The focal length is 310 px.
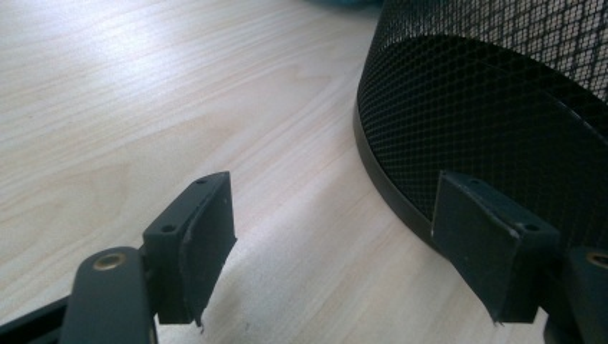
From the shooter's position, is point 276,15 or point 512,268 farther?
point 276,15

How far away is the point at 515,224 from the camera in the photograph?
67mm

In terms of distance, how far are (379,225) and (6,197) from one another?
166 millimetres

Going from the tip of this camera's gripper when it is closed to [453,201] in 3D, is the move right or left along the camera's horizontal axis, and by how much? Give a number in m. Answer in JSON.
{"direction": "right", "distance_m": 0.033}

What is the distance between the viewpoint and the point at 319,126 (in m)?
0.185

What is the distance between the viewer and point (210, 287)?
8.1 centimetres

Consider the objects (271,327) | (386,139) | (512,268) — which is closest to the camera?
(512,268)

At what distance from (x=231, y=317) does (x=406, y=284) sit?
0.077 meters

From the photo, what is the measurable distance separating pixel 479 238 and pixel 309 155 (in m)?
0.106

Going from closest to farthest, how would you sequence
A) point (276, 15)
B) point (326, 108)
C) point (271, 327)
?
point (271, 327)
point (326, 108)
point (276, 15)

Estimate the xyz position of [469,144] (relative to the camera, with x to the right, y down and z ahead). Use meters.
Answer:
(0.062, -0.011, 0.116)

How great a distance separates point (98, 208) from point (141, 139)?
0.041m

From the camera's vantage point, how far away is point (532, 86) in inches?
3.98

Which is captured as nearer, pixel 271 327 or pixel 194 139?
pixel 271 327

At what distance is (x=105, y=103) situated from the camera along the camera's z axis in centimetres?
16.7

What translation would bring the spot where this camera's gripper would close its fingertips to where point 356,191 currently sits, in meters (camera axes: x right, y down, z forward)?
(0.018, 0.003, 0.050)

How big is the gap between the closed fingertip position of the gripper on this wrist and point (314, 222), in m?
0.040

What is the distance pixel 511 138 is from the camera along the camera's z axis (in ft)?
0.358

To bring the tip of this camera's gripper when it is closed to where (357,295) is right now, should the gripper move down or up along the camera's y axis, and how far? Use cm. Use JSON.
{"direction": "down", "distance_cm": 4.6}

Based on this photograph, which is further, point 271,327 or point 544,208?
point 271,327

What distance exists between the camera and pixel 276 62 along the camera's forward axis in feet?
0.693

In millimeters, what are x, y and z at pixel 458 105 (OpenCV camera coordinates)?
(59, -26, 119)

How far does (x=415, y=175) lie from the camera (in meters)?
0.141

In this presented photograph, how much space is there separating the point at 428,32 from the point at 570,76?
50 millimetres

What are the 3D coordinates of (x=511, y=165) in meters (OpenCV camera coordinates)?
(0.074, -0.002, 0.111)

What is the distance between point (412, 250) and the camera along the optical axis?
0.492ft

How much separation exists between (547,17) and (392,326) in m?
0.123
